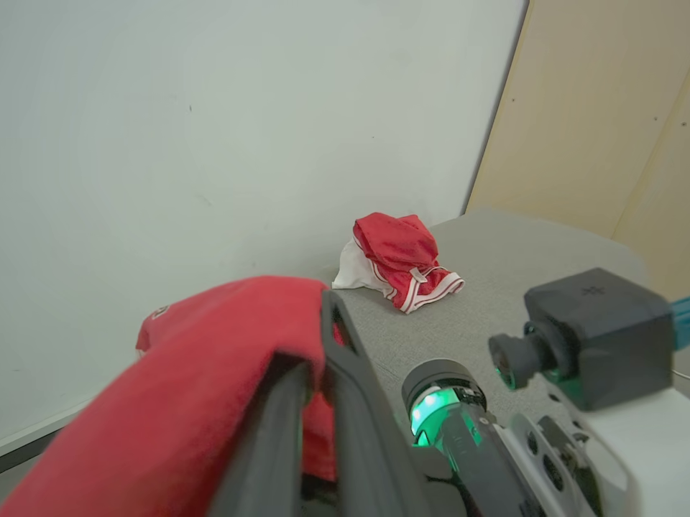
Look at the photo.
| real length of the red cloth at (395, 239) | 16.4 cm. |
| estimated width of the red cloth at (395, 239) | 10.8 cm. |
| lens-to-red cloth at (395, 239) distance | 54.3 cm. |
